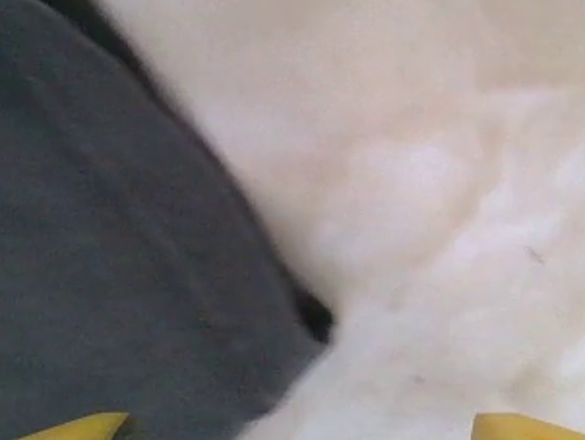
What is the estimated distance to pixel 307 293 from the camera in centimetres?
18.0

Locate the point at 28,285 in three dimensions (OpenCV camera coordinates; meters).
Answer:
(-0.064, 0.016, 0.187)

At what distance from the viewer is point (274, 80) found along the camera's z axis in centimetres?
17.2

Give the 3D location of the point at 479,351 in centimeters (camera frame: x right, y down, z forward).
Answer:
(4.3, 3.0, 17.8)

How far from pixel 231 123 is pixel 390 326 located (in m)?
0.060

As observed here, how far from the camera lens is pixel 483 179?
171 millimetres

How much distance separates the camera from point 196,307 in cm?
18.3

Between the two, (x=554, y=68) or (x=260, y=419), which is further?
(x=260, y=419)

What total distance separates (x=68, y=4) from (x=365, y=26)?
6.9 centimetres

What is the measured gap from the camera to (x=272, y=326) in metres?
0.181

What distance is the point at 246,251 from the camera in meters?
0.178

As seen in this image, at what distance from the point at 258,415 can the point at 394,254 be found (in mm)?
51

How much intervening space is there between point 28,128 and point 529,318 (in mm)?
125

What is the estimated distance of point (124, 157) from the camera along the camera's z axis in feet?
0.585

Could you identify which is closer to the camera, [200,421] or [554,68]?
[554,68]

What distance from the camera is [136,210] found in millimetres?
180

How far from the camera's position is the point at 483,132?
0.555 ft

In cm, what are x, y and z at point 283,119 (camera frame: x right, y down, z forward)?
(-0.2, -2.3, 17.3)

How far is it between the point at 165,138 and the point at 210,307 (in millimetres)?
41

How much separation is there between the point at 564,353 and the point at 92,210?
4.52 inches
